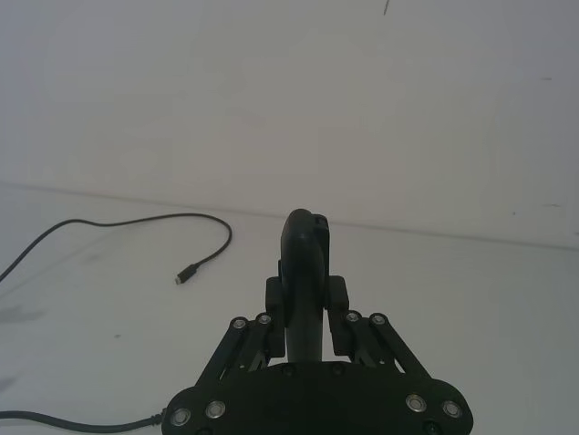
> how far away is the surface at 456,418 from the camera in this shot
0.096 m
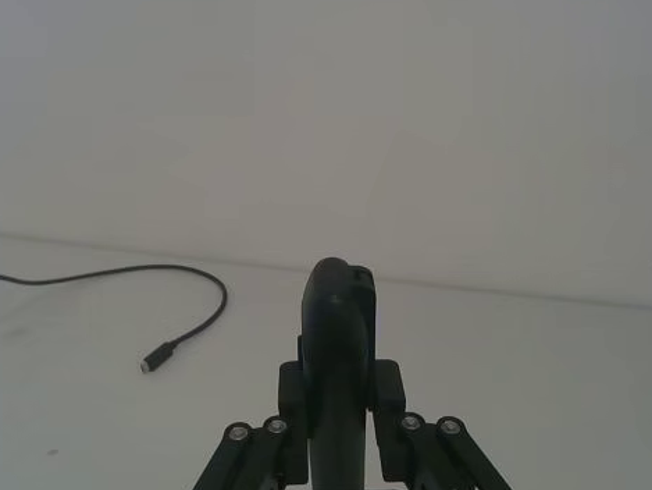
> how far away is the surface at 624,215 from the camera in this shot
0.564 m
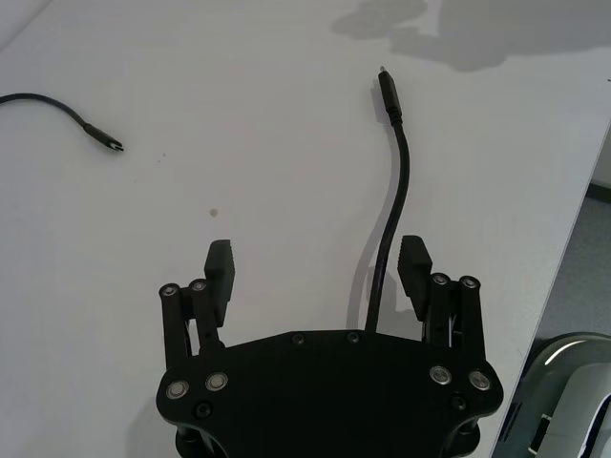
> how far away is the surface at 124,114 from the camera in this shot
0.277 m
